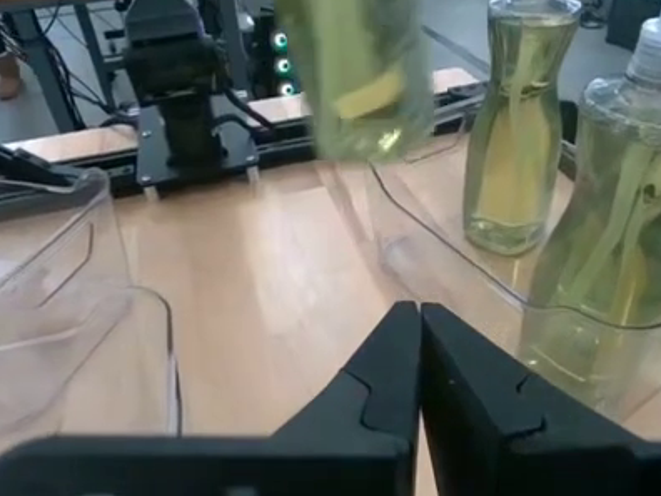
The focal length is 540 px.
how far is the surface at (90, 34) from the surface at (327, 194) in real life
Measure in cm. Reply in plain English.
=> The surface at (90, 34) lies at a distance from the surface at (327, 194) of about 271.3 cm.
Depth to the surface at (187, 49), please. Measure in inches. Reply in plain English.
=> The z-distance from the camera to the surface at (187, 49) is 20.0 in.
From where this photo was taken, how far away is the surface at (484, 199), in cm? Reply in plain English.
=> From the lens, the surface at (484, 199) is about 44.1 cm away.
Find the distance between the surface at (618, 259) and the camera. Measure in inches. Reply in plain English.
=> The depth of the surface at (618, 259) is 10.5 in.
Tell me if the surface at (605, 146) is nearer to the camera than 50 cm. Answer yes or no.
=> Yes.
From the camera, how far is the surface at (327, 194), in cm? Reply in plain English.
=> Seen from the camera, the surface at (327, 194) lies at a depth of 55.3 cm.
